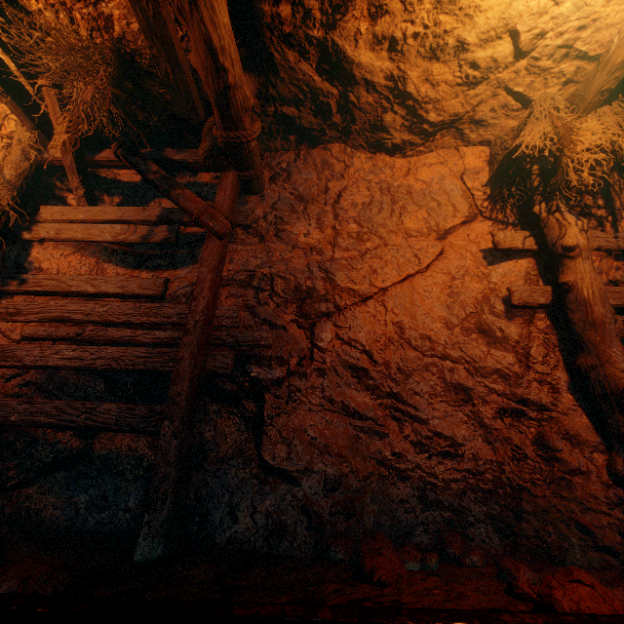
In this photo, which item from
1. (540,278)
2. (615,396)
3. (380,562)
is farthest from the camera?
(540,278)

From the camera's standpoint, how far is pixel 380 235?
3.89m

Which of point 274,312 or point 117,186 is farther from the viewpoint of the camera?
point 117,186

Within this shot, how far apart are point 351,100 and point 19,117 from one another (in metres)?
3.88

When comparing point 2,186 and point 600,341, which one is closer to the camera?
point 600,341

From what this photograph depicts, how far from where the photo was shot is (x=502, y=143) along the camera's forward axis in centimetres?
386

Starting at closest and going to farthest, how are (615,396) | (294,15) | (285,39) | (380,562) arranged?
(380,562) → (615,396) → (294,15) → (285,39)

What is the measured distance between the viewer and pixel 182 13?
2387 millimetres

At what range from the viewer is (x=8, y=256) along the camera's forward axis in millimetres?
3734

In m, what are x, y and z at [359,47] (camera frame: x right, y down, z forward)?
(0.48, -2.67, 3.15)

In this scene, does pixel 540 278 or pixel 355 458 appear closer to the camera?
pixel 355 458

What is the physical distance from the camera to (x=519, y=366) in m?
3.08

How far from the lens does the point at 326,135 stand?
416 cm

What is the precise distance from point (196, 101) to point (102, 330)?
2671mm

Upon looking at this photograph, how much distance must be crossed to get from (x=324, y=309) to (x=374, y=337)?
64 cm

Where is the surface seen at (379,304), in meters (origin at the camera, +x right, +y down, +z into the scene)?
(0.74, -0.08, 3.40)

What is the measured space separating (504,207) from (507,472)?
2907mm

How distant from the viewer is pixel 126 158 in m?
3.59

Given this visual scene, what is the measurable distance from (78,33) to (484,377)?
538cm

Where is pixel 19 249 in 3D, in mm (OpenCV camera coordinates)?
(-3530, -760, 3771)

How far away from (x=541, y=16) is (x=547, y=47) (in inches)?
12.6

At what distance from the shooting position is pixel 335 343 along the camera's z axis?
10.8 feet

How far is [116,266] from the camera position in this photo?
153 inches
